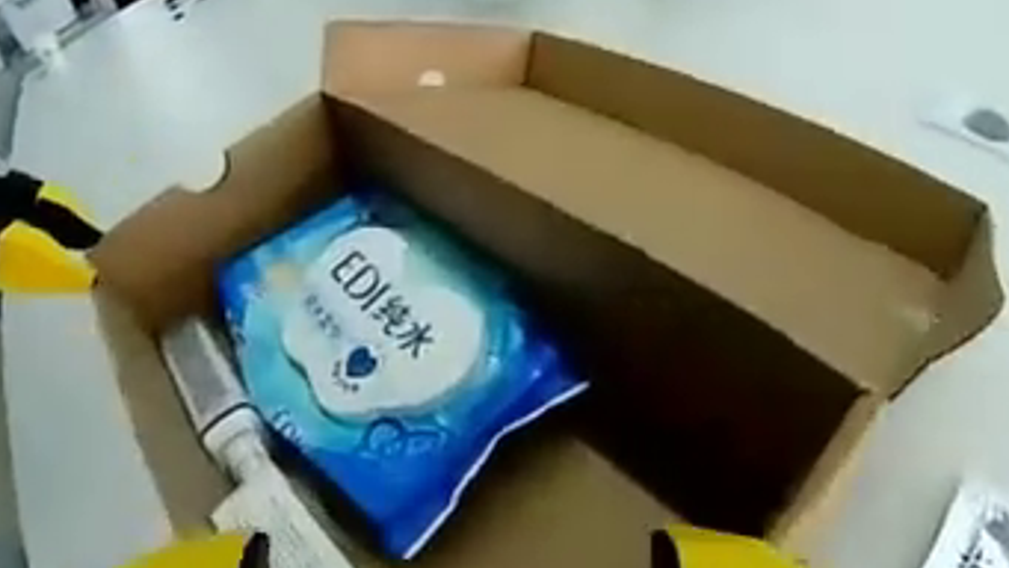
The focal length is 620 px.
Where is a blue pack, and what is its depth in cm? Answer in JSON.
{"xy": [392, 362], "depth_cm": 24.5}
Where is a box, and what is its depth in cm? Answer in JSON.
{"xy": [747, 273], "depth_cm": 18.0}
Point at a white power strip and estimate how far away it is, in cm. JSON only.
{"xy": [972, 125], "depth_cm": 29.7}
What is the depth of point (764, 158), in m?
0.284
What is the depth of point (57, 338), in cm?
37.8
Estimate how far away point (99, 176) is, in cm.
56.1
